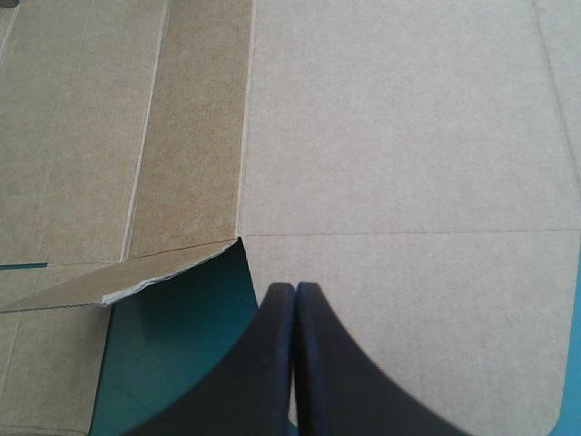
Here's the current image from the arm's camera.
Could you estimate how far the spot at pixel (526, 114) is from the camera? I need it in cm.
25.4 cm
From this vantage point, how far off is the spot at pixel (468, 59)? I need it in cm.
27.8 cm
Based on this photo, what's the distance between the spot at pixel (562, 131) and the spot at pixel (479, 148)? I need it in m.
0.043 m
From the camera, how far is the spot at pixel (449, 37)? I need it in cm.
28.8 cm
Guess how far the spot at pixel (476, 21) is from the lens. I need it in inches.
11.4 in
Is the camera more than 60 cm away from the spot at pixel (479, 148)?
no
